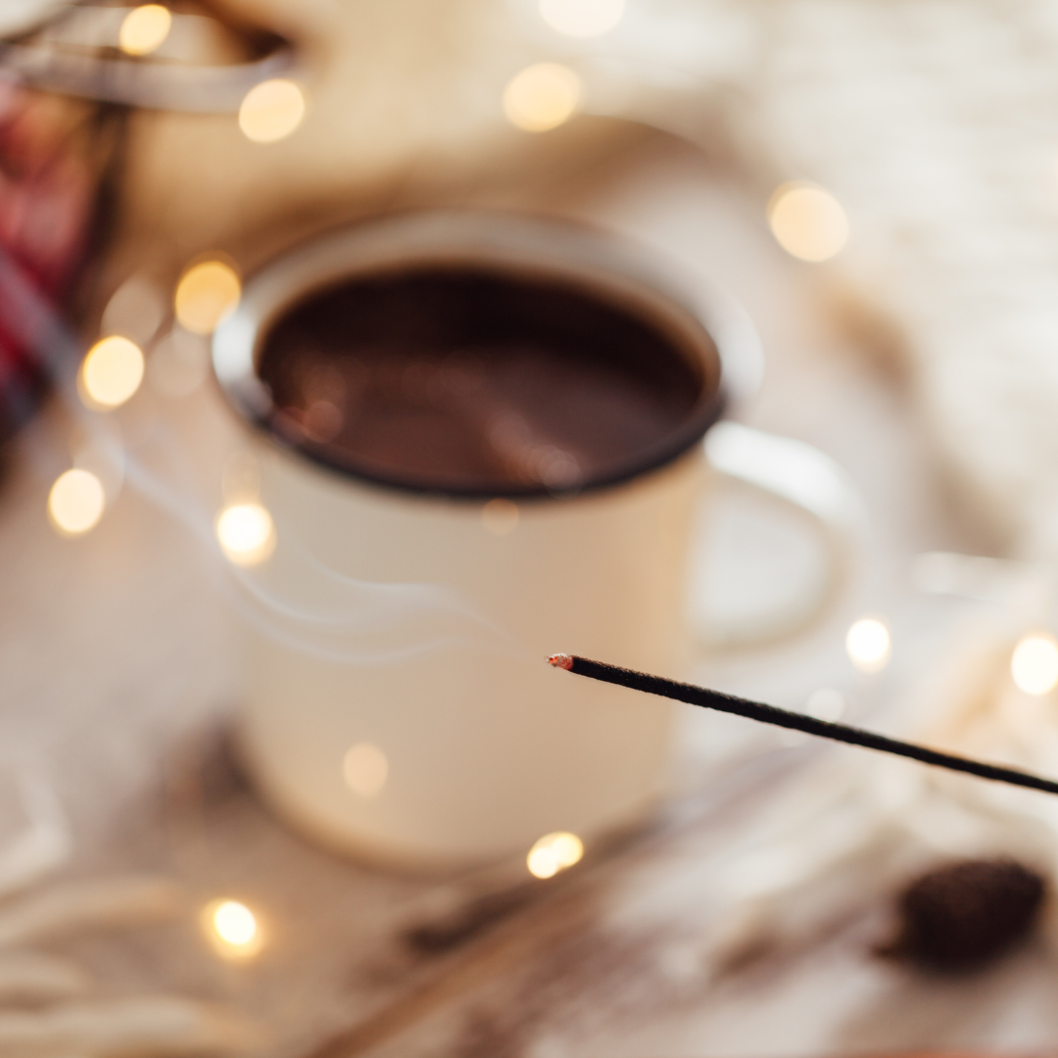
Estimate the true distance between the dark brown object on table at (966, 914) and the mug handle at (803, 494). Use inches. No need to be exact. 3 inches.
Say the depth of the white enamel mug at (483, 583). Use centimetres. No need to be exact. 25 centimetres.
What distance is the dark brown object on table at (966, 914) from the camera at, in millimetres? 264 millimetres.
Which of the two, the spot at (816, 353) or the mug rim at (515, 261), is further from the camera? The spot at (816, 353).
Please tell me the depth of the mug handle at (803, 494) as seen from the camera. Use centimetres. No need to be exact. 28 centimetres.
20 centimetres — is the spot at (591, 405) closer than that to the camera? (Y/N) N.
